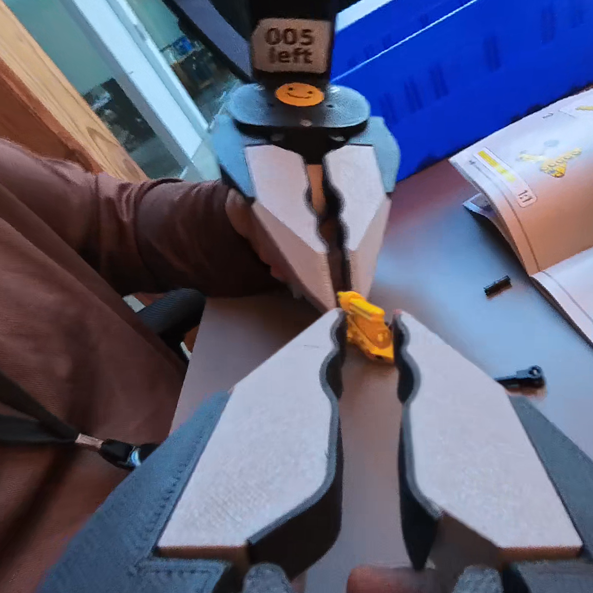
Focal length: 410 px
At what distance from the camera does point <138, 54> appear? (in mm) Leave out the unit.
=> 4972
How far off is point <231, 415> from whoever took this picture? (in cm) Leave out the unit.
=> 9.0
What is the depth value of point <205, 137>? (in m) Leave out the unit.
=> 5.431
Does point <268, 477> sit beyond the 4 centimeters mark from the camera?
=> Yes
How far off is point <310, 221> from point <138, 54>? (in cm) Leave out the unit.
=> 553.5
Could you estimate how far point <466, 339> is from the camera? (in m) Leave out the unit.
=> 0.220
